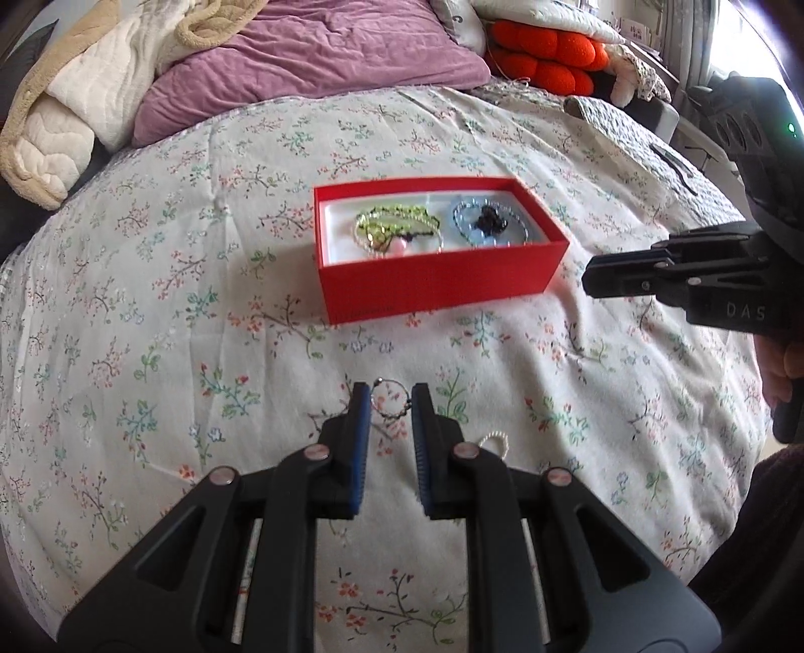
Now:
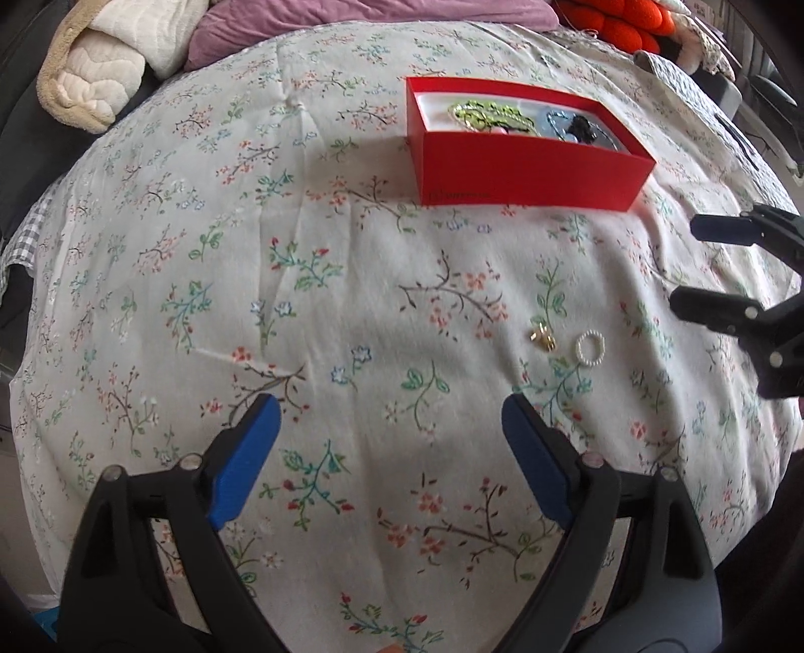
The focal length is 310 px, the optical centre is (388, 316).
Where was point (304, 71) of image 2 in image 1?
[231, 166]
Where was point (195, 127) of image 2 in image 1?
[134, 225]
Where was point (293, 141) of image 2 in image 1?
[217, 254]
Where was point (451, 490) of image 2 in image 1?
[364, 579]
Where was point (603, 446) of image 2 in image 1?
hidden
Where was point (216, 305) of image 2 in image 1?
[161, 426]
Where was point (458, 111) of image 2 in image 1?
[362, 222]
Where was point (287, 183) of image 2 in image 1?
[212, 302]
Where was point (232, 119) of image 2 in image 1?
[167, 220]
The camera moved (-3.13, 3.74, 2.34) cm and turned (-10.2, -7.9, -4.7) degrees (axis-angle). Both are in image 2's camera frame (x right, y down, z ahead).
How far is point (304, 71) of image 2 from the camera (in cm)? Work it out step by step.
Same point in image 1: (231, 166)
Lens distortion: too large to triangulate
Depth ≈ 26.3 cm
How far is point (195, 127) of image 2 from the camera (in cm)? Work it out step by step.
Same point in image 1: (134, 225)
Lens distortion: too large to triangulate
Depth ≈ 25.4 cm
